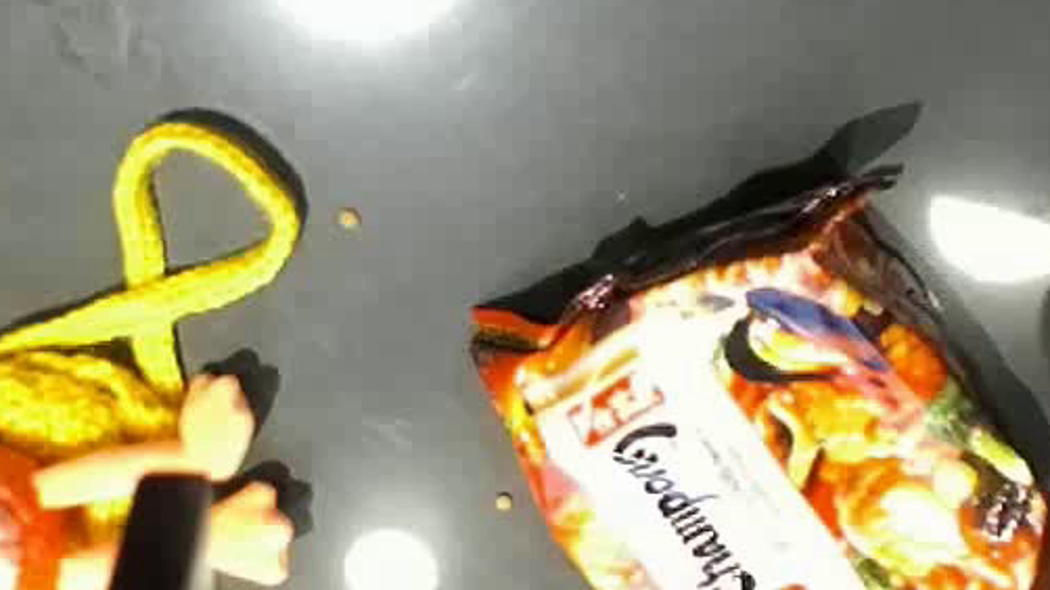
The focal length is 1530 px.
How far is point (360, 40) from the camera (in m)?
0.46
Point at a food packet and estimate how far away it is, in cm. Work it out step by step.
Pixel: (787, 496)
Endpoints: (561, 542), (952, 363)
Size in pixels = √((952 − 561)² + (542 − 363)²) = 430 px
Actual size ≈ 12.7 cm
Distance = focal length × actual size / size in pixels = 1530 × 12.7 / 430 = 45.2 cm
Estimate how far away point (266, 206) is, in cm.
48.1
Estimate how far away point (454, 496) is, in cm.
52.9
